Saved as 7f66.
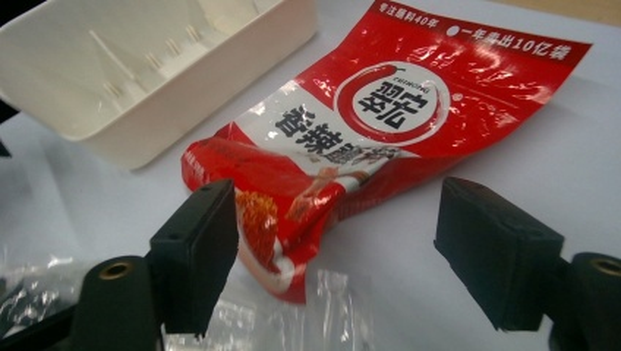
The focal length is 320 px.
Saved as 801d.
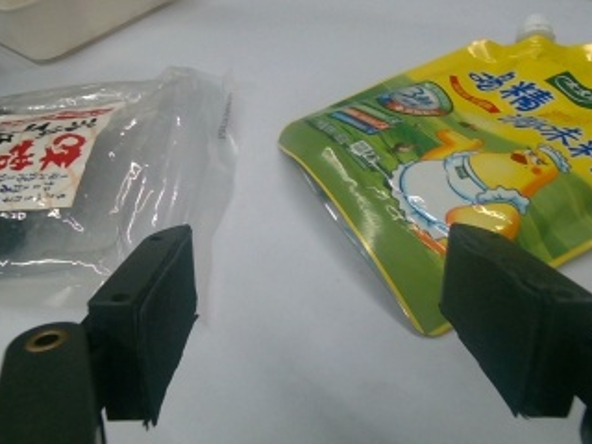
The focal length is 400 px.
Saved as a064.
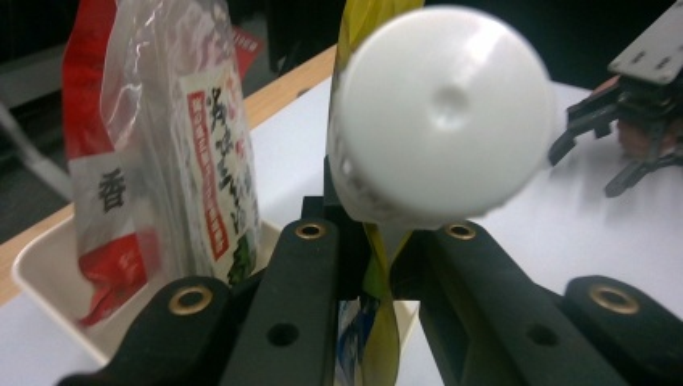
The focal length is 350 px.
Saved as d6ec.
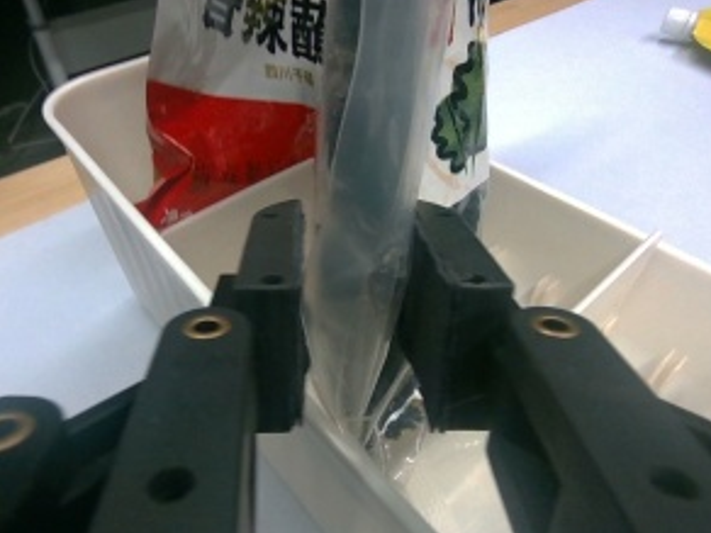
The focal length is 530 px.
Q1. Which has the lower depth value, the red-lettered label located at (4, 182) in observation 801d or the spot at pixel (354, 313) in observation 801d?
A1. the spot at pixel (354, 313) in observation 801d

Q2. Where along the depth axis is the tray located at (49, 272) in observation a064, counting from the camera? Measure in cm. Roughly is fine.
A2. 23 cm

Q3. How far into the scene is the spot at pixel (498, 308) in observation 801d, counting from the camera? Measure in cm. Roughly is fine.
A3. 8 cm

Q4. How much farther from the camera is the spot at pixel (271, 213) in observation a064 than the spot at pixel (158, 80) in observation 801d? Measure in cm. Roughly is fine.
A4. 8 cm

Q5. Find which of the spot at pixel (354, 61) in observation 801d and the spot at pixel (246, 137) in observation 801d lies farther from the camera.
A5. the spot at pixel (354, 61) in observation 801d

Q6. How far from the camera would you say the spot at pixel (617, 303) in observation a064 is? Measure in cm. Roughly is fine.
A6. 6 cm

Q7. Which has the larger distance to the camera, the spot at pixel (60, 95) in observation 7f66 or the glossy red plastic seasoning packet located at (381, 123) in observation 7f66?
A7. the spot at pixel (60, 95) in observation 7f66

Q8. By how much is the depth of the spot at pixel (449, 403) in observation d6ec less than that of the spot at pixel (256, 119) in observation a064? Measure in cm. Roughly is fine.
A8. 45 cm

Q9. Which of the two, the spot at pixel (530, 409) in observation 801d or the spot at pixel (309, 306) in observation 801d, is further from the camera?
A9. the spot at pixel (309, 306) in observation 801d

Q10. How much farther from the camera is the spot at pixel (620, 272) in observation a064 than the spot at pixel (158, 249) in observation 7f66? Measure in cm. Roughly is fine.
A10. 26 cm

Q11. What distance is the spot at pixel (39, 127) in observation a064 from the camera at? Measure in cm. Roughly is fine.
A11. 158 cm

